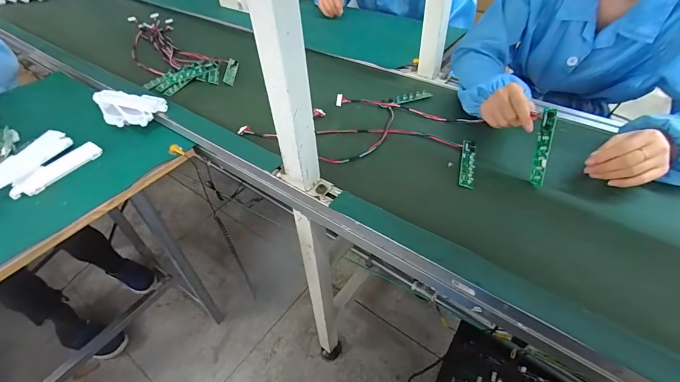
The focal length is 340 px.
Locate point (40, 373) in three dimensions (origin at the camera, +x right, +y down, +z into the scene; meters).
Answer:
(-0.986, 0.600, 1.118)

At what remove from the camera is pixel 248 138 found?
67.0 centimetres

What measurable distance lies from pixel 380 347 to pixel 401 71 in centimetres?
84.9

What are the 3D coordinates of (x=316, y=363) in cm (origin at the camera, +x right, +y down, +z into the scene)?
(-7.4, 53.5, 105.4)

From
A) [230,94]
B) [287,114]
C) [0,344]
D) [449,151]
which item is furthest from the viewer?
[0,344]

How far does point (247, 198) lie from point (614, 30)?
52.77 inches

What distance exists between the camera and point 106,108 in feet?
2.438

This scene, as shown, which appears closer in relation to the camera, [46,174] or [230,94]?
[46,174]

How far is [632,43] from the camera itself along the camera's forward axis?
2.196 ft

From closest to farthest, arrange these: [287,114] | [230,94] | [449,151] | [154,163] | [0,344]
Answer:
1. [287,114]
2. [449,151]
3. [154,163]
4. [230,94]
5. [0,344]

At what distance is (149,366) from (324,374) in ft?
1.845

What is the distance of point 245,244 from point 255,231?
67 mm

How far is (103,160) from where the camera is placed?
0.665m

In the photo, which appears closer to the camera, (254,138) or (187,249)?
(254,138)

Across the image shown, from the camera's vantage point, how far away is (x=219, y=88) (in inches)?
31.79

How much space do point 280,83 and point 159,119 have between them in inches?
16.78

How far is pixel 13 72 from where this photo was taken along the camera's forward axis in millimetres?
922

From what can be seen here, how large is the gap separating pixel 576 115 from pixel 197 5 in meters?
1.452

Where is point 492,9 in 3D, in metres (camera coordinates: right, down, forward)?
(0.329, -0.393, 0.736)

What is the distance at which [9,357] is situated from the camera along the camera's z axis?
1.034 metres

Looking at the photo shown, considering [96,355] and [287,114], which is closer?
[287,114]

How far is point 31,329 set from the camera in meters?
1.092

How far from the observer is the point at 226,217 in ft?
4.826
